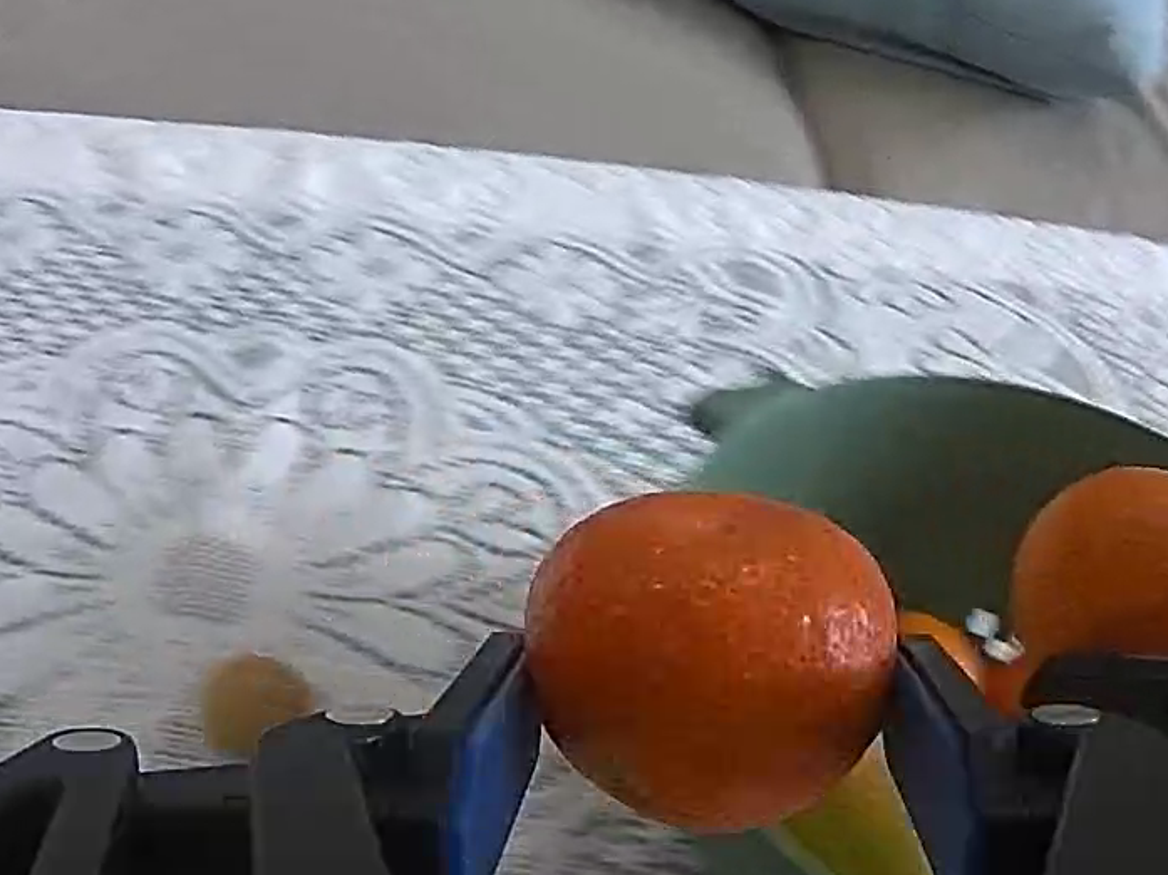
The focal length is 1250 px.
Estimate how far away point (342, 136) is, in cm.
56.5
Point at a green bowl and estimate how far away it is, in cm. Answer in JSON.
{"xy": [935, 476], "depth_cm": 34.7}
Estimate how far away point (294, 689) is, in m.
0.28
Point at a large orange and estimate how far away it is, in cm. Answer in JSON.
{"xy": [713, 642], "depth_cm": 13.2}
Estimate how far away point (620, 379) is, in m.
0.45
